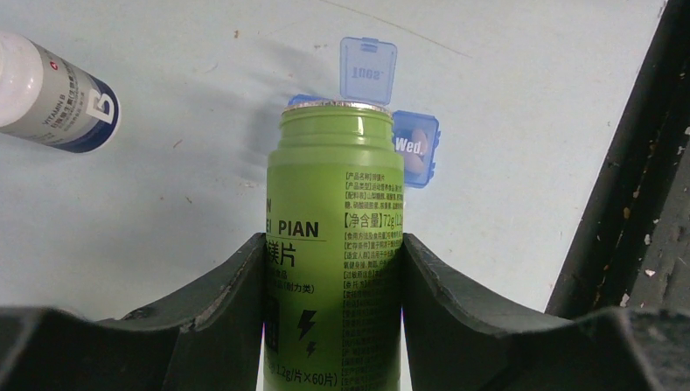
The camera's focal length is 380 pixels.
Measured from the camera, pixel (424, 205) is 22 cm away.
Taking depth into account, pixel (620, 126) and pixel (128, 150) are 31 cm apart.
Pixel (620, 126) lies at roughly 22 cm from the camera.
The estimated depth of pixel (128, 150) from the camera is 24 cm.
As far as I can tell, pixel (68, 289) is 23 cm from the camera.
The range from the camera to pixel (616, 110) is 22 cm.
From where the picture was taken, pixel (573, 169) is about 22 cm away.
